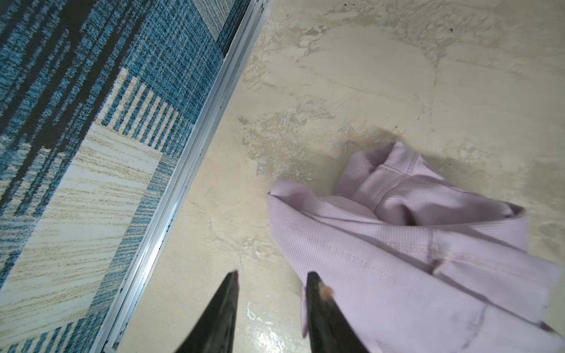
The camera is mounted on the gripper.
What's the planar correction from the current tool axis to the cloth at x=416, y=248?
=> 10.7 centimeters to the right; 2.4 centimeters down
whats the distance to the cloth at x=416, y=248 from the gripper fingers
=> Approx. 11.7 centimeters
